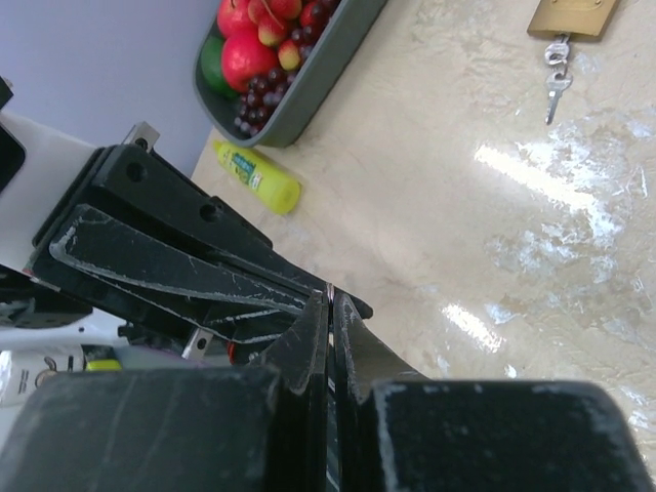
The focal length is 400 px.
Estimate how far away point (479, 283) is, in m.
0.352
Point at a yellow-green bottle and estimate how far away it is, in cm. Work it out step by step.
Pixel: (256, 176)
Edge pixels: (244, 185), (267, 159)
Apparent size = sqrt((267 - 244)**2 + (185 - 159)**2) = 35 px
Physical size ~ 4.6 cm
Distance from the camera = focal length * physical size / apparent size = 400 * 4.6 / 35 = 52.6 cm
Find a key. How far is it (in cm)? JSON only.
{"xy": [555, 87], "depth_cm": 32.9}
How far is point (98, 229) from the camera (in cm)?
14.8
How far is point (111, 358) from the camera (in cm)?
77.2
